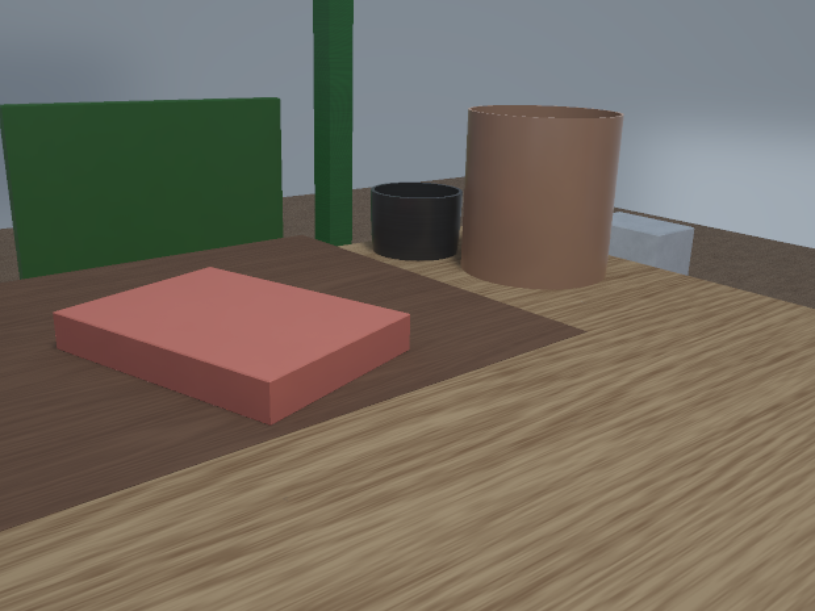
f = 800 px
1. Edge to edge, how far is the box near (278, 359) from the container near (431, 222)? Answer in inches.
7.8in
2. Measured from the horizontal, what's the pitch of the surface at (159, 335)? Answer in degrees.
0°
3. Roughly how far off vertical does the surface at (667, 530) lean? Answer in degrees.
90°
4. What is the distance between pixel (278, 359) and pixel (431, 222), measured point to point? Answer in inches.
13.6in
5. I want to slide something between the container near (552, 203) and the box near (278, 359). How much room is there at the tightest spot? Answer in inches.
7.3in
